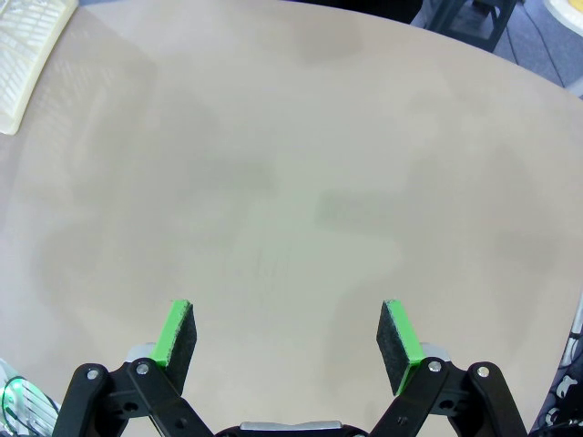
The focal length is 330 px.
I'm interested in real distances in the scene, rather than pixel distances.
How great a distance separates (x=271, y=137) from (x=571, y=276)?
0.381 metres

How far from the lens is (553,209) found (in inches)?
11.46

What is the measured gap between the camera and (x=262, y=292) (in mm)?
319

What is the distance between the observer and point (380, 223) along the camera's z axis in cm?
31.1

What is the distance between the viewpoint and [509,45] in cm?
113.3

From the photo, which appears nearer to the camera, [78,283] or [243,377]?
[243,377]

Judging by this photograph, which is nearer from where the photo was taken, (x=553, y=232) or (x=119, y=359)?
(x=553, y=232)

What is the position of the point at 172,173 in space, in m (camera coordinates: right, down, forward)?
(-0.130, -0.056, 0.335)

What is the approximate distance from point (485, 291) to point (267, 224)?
0.236m

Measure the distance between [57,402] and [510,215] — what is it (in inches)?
25.00

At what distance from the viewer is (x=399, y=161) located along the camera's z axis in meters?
0.312

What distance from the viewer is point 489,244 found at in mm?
298

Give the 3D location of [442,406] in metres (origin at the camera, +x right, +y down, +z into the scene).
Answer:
(0.047, 0.057, 0.085)

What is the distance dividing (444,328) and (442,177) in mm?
152

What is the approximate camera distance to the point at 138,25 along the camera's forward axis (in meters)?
0.355

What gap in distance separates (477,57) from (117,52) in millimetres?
458

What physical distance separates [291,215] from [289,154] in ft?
0.201

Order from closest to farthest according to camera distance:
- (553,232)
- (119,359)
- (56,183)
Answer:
(553,232) → (119,359) → (56,183)

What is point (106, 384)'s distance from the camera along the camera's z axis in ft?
0.252

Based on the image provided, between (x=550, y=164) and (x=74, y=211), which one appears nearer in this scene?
(x=550, y=164)

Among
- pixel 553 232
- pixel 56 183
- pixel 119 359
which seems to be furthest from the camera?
pixel 56 183

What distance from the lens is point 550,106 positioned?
0.295 m

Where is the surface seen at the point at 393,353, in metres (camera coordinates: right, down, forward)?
(0.035, 0.046, 0.108)
